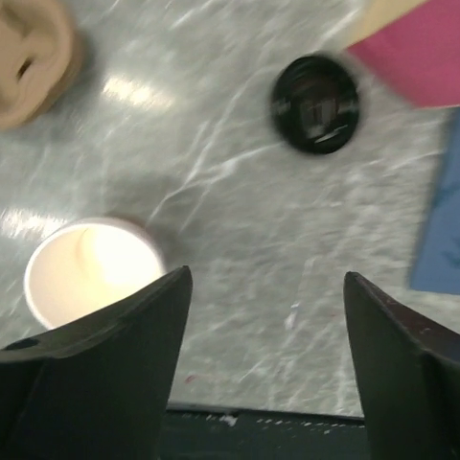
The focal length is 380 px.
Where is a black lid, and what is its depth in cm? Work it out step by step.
Location: (315, 100)
Edges: (315, 55), (315, 153)
Apparent span = 153 − 55 = 98 px
Actual span ≈ 8.8 cm
Distance from the camera = focal length × actual span ÷ apparent span = 380 × 8.8 ÷ 98 = 34.1 cm
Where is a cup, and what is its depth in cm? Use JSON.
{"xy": [96, 261], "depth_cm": 33.4}
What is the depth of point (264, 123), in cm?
36.9
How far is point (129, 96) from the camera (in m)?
0.33
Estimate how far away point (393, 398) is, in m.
0.08
